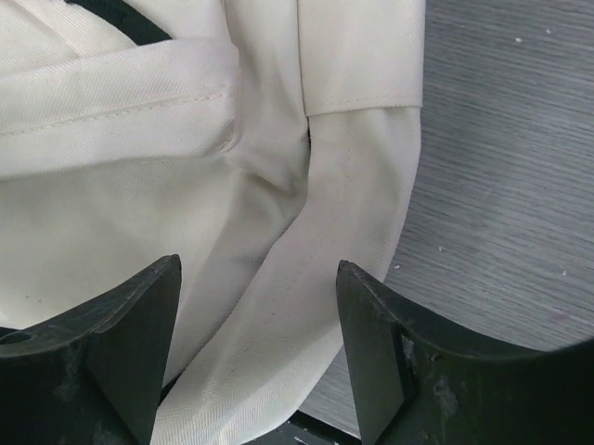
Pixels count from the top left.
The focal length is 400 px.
> Depth to the black strap at (126, 20), please.
149 millimetres
> Relative to my gripper, is the black strap at (126, 20) on the left or the right?
left
